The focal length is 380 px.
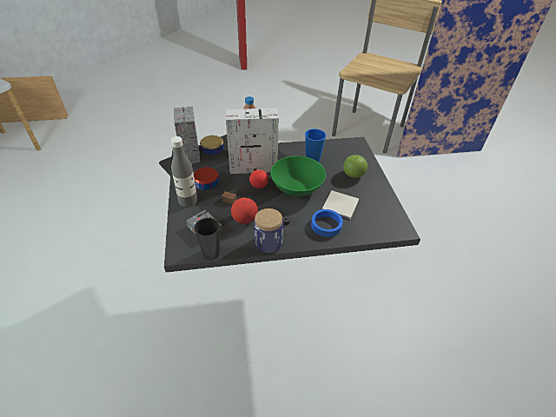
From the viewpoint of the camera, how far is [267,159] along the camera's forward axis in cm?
129.2

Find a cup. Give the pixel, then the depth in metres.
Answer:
(208,241), 0.993 metres

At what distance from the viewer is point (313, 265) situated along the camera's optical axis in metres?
1.908

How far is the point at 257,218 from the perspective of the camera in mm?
1028

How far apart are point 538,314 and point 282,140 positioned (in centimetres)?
176.3

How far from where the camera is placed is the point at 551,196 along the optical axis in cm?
231.7

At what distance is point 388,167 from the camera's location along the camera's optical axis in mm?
2486

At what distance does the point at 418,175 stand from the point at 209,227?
177.7cm

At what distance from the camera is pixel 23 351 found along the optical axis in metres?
1.563

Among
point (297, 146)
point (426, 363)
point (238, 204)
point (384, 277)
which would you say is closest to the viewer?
point (238, 204)

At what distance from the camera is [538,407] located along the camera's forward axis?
1454 millimetres

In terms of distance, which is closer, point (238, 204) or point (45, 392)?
point (238, 204)

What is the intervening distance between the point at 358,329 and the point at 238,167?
2.954 ft

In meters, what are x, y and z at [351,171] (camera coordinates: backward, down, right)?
(-1.281, -0.123, 0.245)

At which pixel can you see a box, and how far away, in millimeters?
[252,139], 1231 millimeters

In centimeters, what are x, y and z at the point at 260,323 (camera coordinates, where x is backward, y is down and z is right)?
(-167.6, 50.4, -7.8)

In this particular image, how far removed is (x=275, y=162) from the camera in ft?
4.276

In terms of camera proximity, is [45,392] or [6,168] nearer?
[45,392]

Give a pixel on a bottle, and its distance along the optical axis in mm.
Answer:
(182,175), 1113 mm

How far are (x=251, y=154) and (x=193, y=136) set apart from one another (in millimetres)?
205
